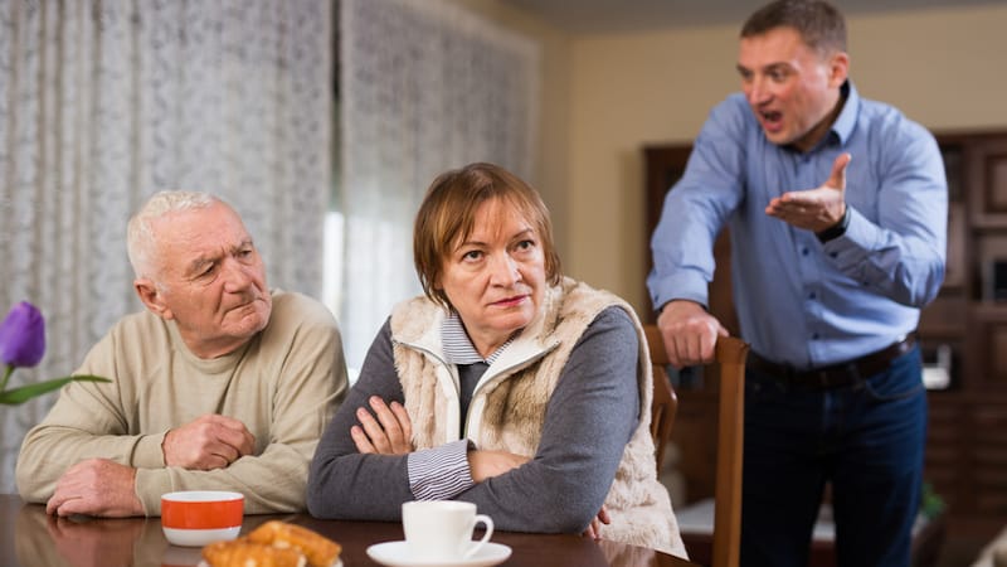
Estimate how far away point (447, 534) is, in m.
1.13
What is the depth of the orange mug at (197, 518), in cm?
136.0
